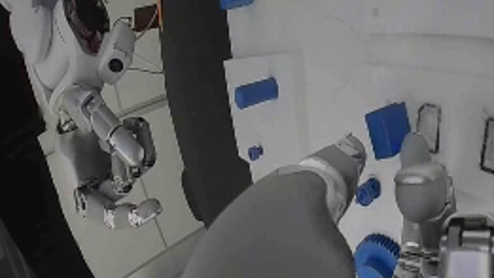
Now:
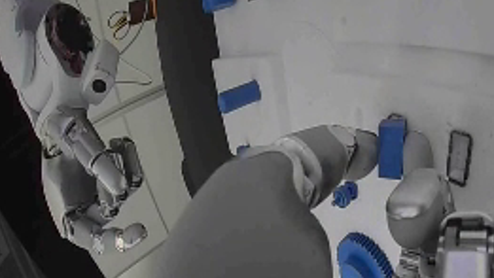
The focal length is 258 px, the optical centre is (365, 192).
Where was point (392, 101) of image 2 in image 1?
[425, 91]
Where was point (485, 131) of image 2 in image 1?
out of view
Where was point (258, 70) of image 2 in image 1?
[276, 67]
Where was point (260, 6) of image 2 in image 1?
[282, 1]
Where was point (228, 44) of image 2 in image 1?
[242, 44]
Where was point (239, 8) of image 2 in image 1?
[258, 5]
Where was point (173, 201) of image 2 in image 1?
[171, 212]
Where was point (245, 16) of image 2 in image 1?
[264, 13]
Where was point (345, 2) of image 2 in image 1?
out of view
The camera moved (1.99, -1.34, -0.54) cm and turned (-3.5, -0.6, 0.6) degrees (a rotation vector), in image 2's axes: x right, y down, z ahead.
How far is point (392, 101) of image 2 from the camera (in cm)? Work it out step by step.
In image 1: (425, 91)
Lens distortion: too large to triangulate
Depth by eye ≈ 14.1 cm
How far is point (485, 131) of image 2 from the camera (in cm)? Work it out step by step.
In image 1: out of view, so can't triangulate
Depth by eye ≈ 11.2 cm
